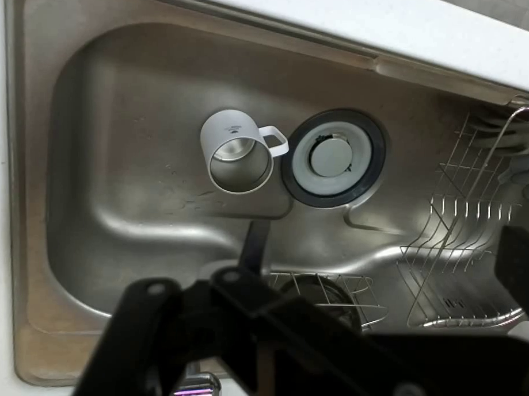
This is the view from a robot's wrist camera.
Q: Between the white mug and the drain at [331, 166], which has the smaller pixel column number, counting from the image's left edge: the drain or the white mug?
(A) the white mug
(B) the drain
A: A
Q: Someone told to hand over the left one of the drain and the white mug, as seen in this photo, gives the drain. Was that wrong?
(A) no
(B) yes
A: B
